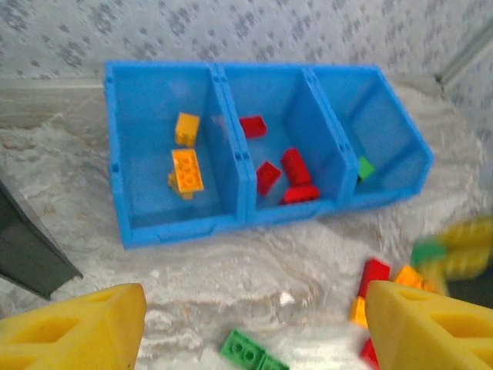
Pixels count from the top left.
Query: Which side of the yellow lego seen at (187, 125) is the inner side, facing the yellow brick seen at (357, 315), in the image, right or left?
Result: Right
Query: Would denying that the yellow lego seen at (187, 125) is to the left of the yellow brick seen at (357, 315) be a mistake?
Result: Yes
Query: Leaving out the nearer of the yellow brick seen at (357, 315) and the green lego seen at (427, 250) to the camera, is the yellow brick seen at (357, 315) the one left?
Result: Yes
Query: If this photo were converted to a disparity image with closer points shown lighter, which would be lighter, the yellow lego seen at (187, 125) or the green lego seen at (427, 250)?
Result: The green lego
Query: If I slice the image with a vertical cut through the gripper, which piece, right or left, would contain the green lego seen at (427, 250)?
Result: Right
